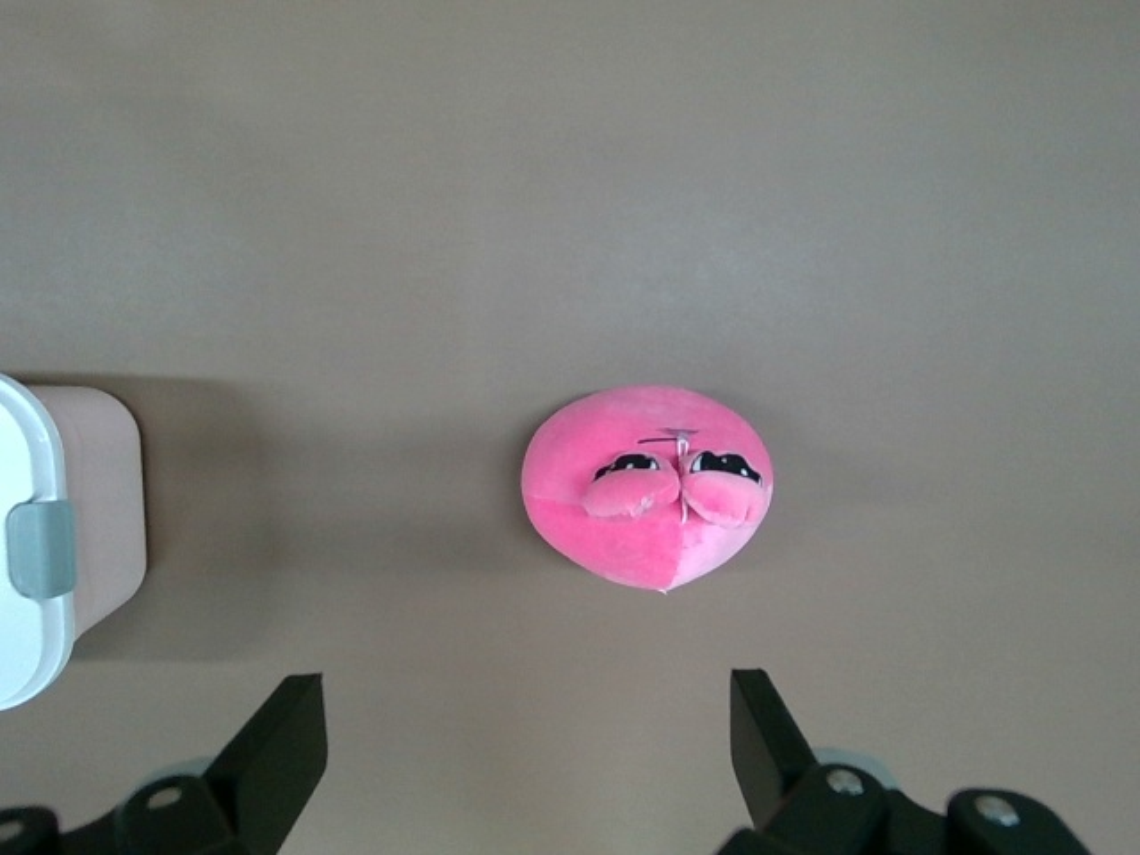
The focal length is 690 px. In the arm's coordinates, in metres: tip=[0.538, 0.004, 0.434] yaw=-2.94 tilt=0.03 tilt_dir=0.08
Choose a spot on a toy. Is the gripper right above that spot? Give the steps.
Toy: pixel (647, 480)
Going straight down, the gripper lands at: (566, 463)
Error right in the picture ≈ 0.050 m
Error up in the picture ≈ 0.003 m
Picture right, in the arm's axes = (cos(yaw), sin(yaw)) = (cos(-2.94), sin(-2.94)) = (-0.980, -0.200)
Picture up, in the arm's axes = (-sin(yaw), cos(yaw)) = (0.200, -0.980)
Move = error right · picture right + error up · picture up = 0.050 · (-0.980, -0.200) + 0.003 · (0.200, -0.980) = (-0.048, -0.013) m
Target = tip + move = (0.538, 0.004) + (-0.048, -0.013) = (0.490, -0.009) m
Length of the move = √((-0.048)² + (-0.013)²) = 0.050 m
Lined up (within 0.02 m)? 0.050 ≥ 0.02, so no
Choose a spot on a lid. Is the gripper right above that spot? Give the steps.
Lid: pixel (38, 526)
Going straight down, the gripper lands at: (566, 463)
Error right in the picture ≈ -0.344 m
Error up in the picture ≈ -0.032 m
Picture right, in the arm's axes = (cos(yaw), sin(yaw)) = (cos(-2.94), sin(-2.94)) = (-0.980, -0.200)
Picture up, in the arm's axes = (-sin(yaw), cos(yaw)) = (0.200, -0.980)
Move = error right · picture right + error up · picture up = -0.344 · (-0.980, -0.200) + (-0.032) · (0.200, -0.980) = (0.331, 0.100) m
Target = tip + move = (0.538, 0.004) + (0.331, 0.100) = (0.869, 0.104) m
Length of the move = √(0.331² + 0.100²) = 0.346 m
Lined up (within 0.02 m)? 0.346 ≥ 0.02, so no
